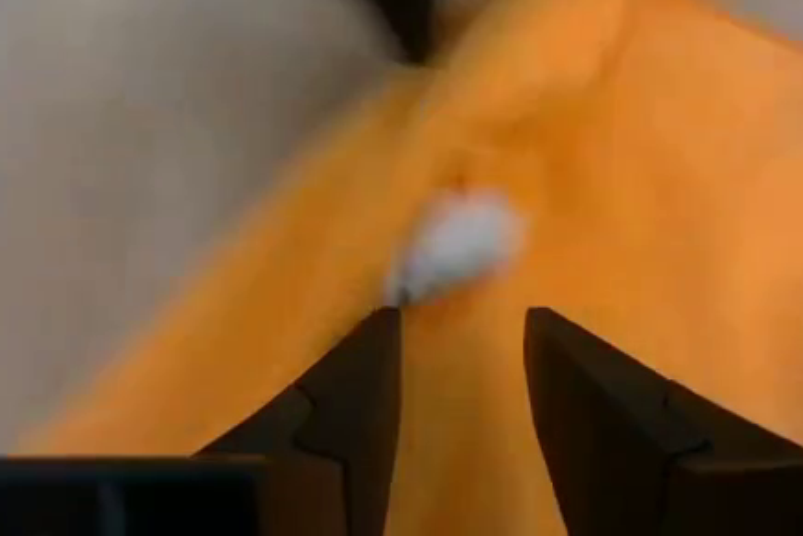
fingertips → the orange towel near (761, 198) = 9.7 centimetres
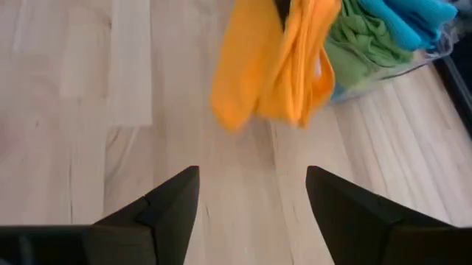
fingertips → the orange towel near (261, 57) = 10.1 centimetres
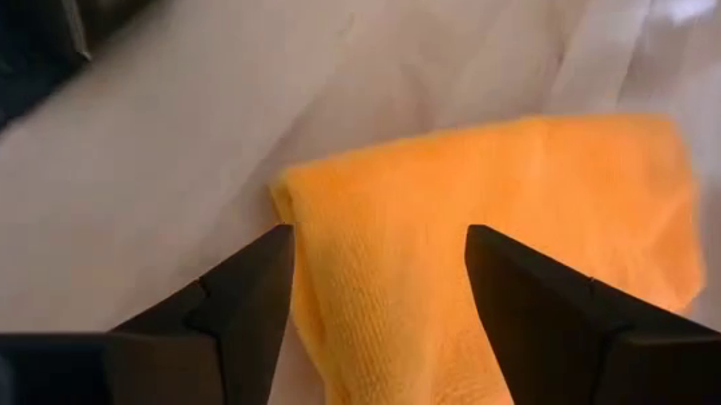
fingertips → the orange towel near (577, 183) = 12.7 centimetres
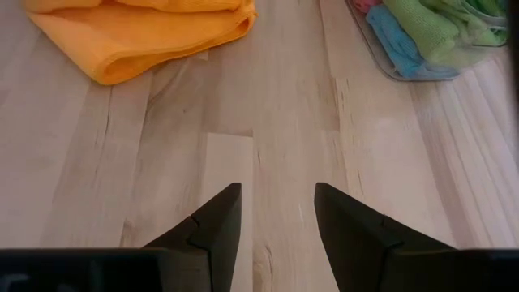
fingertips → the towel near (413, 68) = 29.5 centimetres
